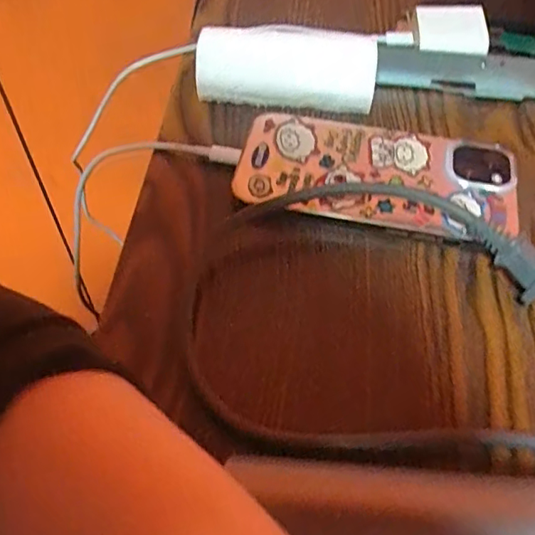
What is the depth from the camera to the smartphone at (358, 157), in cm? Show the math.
Opposite edges: (240, 157), (518, 198)
True span parallel to the image plane: about 14.2 cm
Span in pixels = sqrt((518 - 240)^2 + (198 - 157)^2) = 281 px
Focal length: about 560 px
Depth = focal length * true span / span in pixels = 560 * 14.2 / 281 = 28.3 cm
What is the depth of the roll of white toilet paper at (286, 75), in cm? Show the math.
Opposite edges: (195, 58), (376, 74)
True span parallel to the image plane: about 10.0 cm
Span in pixels = sqrt((376 - 195)^2 + (74 - 58)^2) = 182 px
Depth = focal length * true span / span in pixels = 560 * 10.0 / 182 = 30.8 cm
